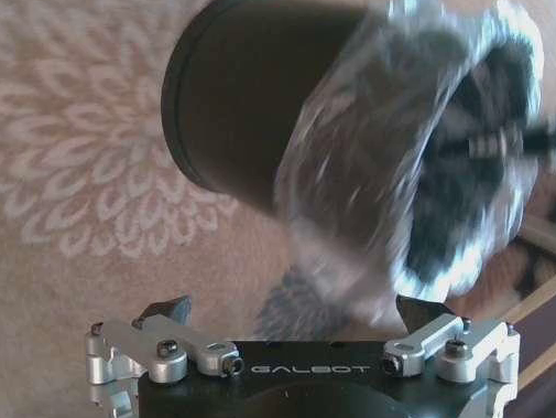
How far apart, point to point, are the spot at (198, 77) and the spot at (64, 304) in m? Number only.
0.451
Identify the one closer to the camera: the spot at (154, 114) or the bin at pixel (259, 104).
bin at pixel (259, 104)
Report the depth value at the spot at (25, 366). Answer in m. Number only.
0.668
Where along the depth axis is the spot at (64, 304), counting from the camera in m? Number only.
0.646
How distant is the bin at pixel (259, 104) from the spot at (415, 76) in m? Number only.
0.122
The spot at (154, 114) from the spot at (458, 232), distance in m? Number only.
0.393
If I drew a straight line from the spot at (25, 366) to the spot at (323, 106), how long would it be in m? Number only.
0.651
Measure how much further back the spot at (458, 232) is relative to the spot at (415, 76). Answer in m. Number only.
0.154
